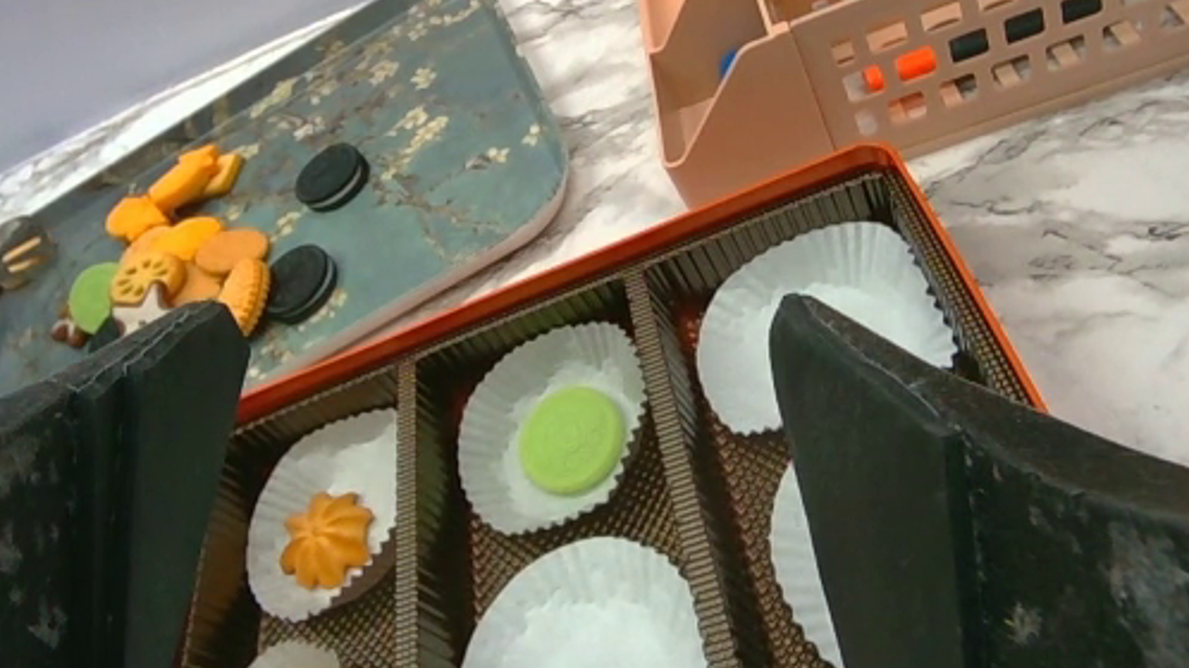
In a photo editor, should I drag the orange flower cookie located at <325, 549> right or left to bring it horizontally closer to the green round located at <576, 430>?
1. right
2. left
1
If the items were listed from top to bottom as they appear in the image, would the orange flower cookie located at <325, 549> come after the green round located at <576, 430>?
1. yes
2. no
1
